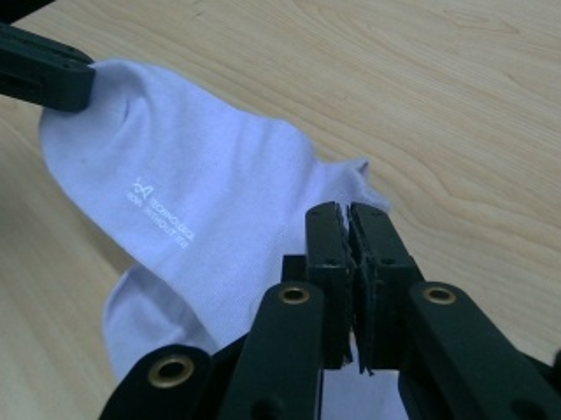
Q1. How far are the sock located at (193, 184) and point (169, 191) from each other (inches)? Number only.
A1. 0.4

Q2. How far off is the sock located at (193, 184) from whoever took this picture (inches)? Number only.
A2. 6.8

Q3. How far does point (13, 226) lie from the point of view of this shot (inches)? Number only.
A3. 9.7

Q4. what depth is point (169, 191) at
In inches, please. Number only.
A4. 6.8

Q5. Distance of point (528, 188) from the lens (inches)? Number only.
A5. 7.7

